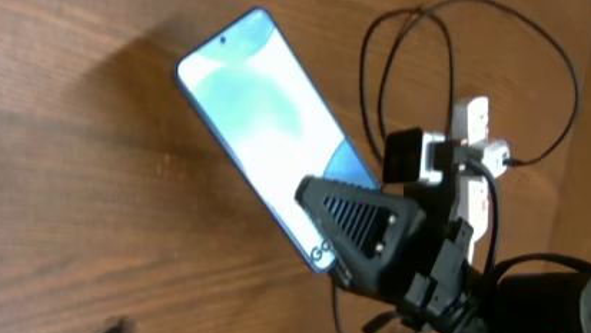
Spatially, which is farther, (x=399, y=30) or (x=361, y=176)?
(x=399, y=30)

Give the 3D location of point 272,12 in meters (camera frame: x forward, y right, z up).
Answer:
(0.406, -0.020, 0.133)

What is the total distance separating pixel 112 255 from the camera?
13.00 inches

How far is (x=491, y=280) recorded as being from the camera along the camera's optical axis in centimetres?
33.4

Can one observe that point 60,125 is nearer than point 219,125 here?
No

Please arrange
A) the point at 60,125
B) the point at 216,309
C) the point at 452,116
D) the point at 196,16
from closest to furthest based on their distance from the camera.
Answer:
1. the point at 60,125
2. the point at 196,16
3. the point at 216,309
4. the point at 452,116

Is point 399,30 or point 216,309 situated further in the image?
point 399,30

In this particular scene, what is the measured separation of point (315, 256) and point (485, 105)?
0.44 metres

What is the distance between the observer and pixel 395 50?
52.7cm

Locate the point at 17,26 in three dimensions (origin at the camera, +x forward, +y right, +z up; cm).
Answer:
(27.3, -16.7, 8.5)

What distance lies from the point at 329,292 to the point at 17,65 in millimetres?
370

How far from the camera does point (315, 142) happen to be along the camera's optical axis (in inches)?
11.65

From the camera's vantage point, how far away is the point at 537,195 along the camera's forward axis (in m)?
0.89

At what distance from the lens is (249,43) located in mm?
274

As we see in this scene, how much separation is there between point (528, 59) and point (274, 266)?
581 millimetres

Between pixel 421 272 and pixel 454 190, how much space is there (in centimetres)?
6.7

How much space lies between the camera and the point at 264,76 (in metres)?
0.28

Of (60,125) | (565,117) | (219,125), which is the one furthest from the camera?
(565,117)

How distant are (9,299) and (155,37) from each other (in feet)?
0.67

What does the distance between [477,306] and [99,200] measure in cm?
27.4

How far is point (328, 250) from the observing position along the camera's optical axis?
0.30 m

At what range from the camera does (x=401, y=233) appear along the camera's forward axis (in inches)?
11.84

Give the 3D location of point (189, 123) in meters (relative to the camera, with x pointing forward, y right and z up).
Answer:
(0.362, -0.083, 0.033)
